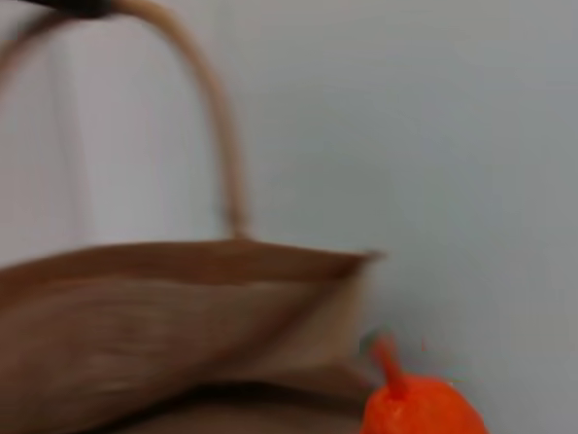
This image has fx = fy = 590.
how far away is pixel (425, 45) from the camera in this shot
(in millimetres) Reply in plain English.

From the viewpoint of this photo, pixel (425, 45) is 389 mm away.

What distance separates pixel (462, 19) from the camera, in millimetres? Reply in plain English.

The camera is separated from pixel (462, 19) by 362 mm.

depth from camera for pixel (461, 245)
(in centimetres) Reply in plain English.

From the lens, pixel (461, 245) is about 39.7 cm away.

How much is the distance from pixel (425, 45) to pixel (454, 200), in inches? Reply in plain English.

The direct distance between pixel (425, 45) and pixel (454, 200) works out to 4.1 in.

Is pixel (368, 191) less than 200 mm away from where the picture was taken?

Nope.

